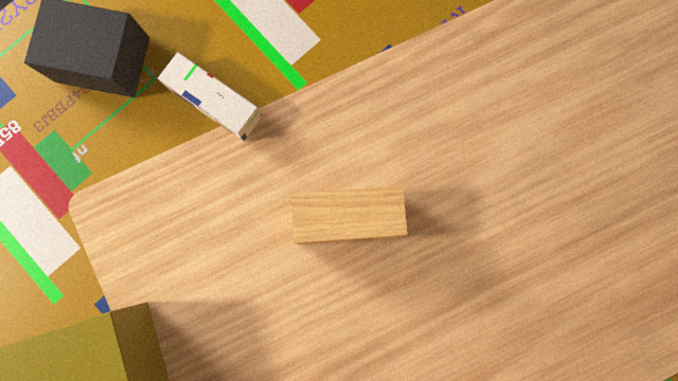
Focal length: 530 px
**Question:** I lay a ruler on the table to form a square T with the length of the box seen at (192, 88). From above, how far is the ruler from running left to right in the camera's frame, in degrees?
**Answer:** 60

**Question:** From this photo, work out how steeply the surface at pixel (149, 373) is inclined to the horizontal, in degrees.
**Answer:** 90

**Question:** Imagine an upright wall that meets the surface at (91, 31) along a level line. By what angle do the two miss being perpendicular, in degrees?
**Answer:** 0

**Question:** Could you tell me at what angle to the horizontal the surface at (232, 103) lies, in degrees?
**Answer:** 0

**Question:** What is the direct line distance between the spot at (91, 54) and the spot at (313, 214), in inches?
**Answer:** 8

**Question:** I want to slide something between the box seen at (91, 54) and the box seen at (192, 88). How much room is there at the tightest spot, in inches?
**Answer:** 1

